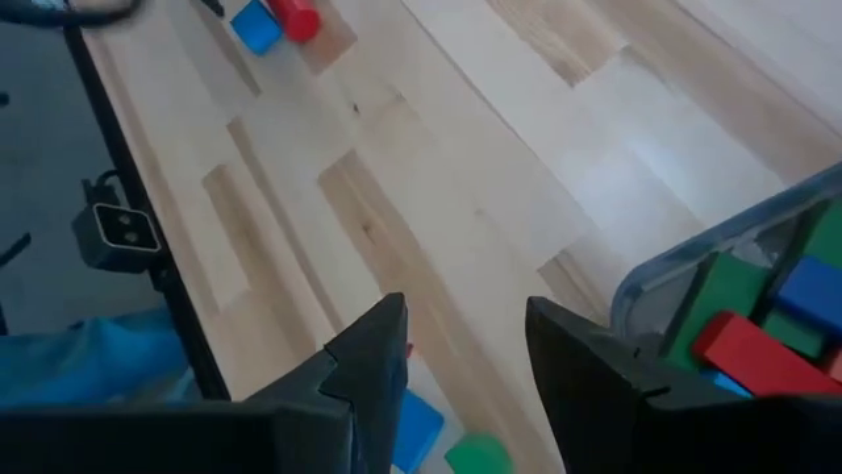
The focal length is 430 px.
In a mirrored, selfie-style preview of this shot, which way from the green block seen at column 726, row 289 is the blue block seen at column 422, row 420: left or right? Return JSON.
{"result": "right"}
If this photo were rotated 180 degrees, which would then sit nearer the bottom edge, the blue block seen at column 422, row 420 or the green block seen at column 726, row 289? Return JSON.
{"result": "the green block"}
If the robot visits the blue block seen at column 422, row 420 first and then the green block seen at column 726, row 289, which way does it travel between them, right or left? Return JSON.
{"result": "right"}
